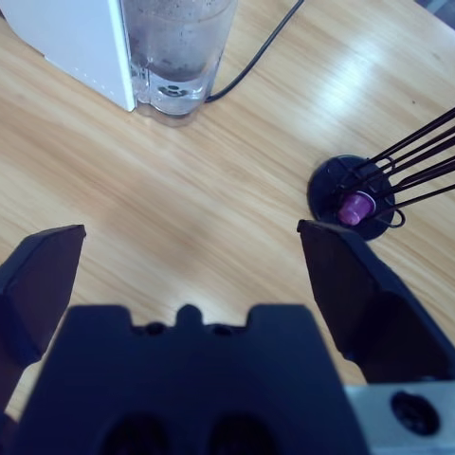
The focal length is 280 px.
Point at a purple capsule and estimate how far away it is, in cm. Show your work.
Location: (354, 204)
Opposite edges: (347, 196), (363, 219)
Size in pixels = sqrt((363 - 347)^2 + (219 - 196)^2) = 28 px
Real size: about 3.2 cm
Depth = focal length * real size / size in pixels = 280 * 3.2 / 28 = 32.0 cm
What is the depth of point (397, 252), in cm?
34.7
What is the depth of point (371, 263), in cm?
7.9
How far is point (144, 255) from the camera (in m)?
0.314
